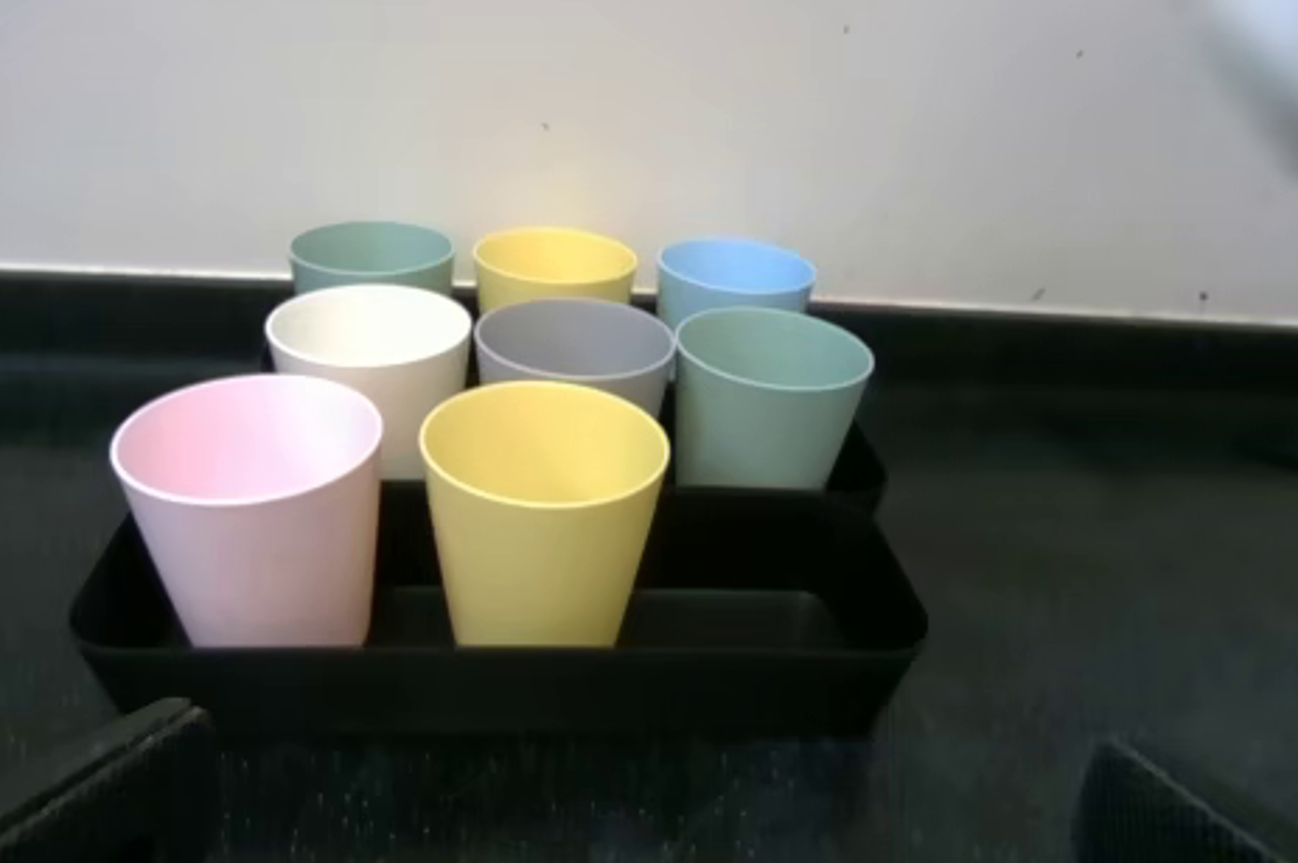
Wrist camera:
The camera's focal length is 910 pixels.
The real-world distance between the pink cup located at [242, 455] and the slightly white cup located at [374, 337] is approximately 9.4 cm.
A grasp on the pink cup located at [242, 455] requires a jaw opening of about 6.5 cm.
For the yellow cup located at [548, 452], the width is 6.2 cm.
